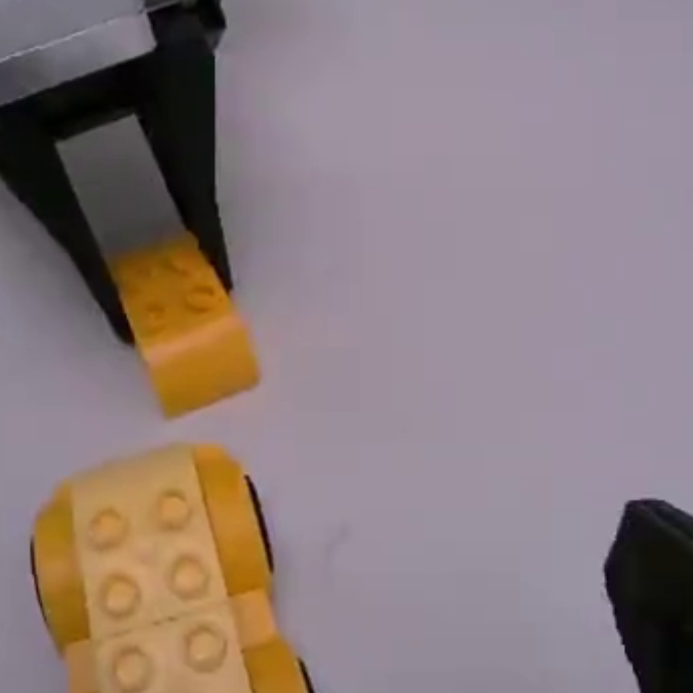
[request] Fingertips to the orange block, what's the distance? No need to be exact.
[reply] 148 millimetres
